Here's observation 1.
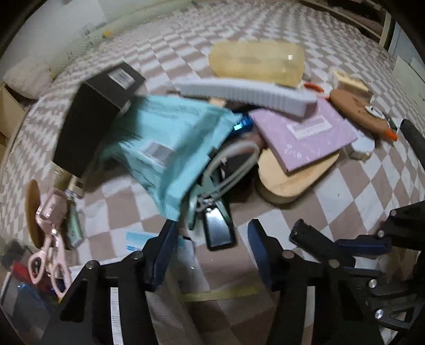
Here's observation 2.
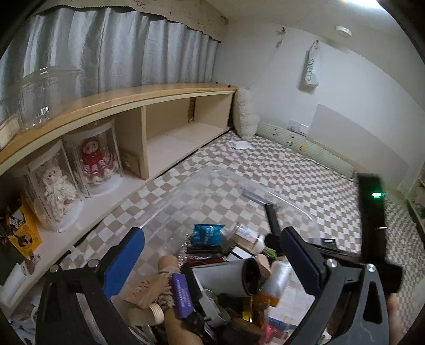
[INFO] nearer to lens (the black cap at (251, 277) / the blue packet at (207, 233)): black cap
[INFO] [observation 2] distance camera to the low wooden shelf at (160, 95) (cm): 41
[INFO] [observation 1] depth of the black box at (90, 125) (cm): 10
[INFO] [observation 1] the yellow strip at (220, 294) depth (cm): 10
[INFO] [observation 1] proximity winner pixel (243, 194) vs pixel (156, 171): pixel (156, 171)
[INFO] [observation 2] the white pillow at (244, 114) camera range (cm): 94
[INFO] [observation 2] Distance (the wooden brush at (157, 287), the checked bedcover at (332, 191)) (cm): 96
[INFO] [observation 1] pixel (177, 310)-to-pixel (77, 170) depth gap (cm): 4
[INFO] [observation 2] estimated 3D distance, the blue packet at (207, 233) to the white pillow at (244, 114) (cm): 84
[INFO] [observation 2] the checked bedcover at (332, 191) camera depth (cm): 75
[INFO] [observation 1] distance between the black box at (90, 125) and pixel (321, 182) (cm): 20
